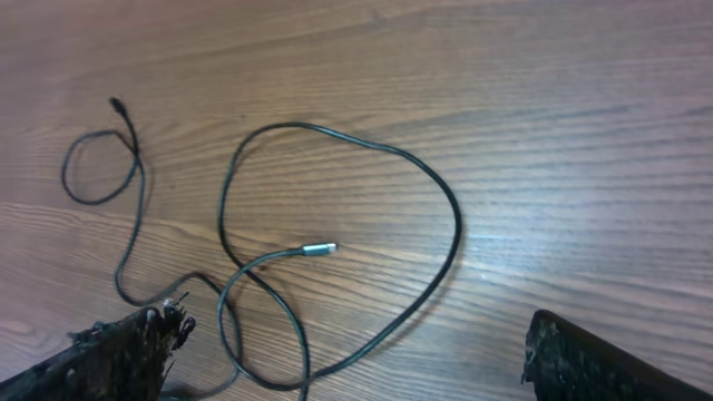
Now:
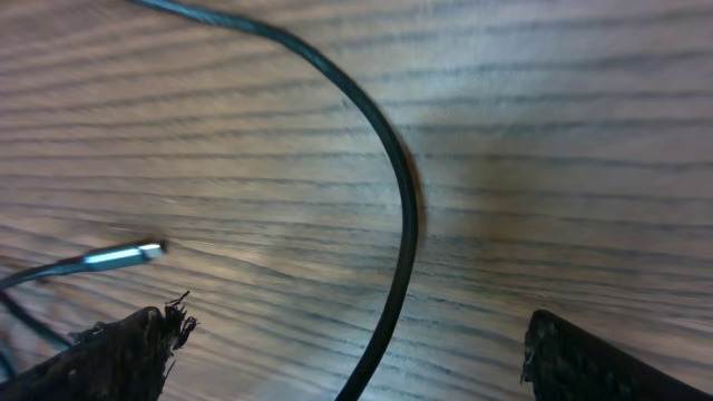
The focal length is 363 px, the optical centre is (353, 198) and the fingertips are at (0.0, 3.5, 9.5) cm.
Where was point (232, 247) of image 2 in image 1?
[372, 246]
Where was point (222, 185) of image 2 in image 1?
[370, 216]
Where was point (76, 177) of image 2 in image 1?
[295, 214]
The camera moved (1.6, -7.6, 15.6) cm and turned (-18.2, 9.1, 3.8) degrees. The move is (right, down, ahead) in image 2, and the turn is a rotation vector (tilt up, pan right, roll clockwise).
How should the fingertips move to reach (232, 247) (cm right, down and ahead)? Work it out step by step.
In image 1: (372, 246)
Lens distortion: small
With the camera's turn undone = (372, 246) rotated by (18.2, -9.1, -3.8) degrees = (313, 130)
Shift in y = 130 − 247 = -117 px
Pixels from centre = 130 − 198 = -68 px
Depth = (focal length × move down − pixels from centre × move ahead) ÷ shift = (363 × (-7.6) − (-68) × 15.6) ÷ (-117) = (-2758.8 − (-1060.8)) ÷ (-117) = -1698 ÷ (-117) = 14.5 cm
Right of the camera = (x − centre x) × depth ÷ focal length = (232 − 353) × 14.5 ÷ 363 = -4.8 cm
Down from the camera = (y − centre y) × depth ÷ focal length = (247 − 198) × 14.5 ÷ 363 = 2.0 cm
Offset = (right, down, depth) − fingertips = (-4.8, 2.0, 14.5) − (0.0, 3.5, 9.5) = (-4.8, -1.5, 5.0) cm
Would the fingertips close on that exact spot? no
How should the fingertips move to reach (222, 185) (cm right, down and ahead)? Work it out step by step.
In image 1: (370, 216)
Lens distortion: small
With the camera's turn undone = (370, 216) rotated by (18.2, -9.1, -3.8) degrees = (309, 99)
Shift in x = 309 − 222 = 87 px
Pixels from centre = 309 − 353 = -44 px
Depth = (focal length × move right − pixels from centre × move ahead) ÷ shift = (363 × 1.6 − (-44) × 15.6) ÷ 87 = (580.8 − (-686.4)) ÷ 87 = 1267.2 ÷ 87 = 14.6 cm
Right of the camera = (x − centre x) × depth ÷ focal length = (222 − 353) × 14.6 ÷ 363 = -5.3 cm
Down from the camera = (y − centre y) × depth ÷ focal length = (185 − 198) × 14.6 ÷ 363 = -0.5 cm
Offset = (right, down, depth) − fingertips = (-5.3, -0.5, 14.6) − (0.0, 3.5, 9.5) = (-5.3, -4.0, 5.1) cm
Would the fingertips close on that exact spot? no
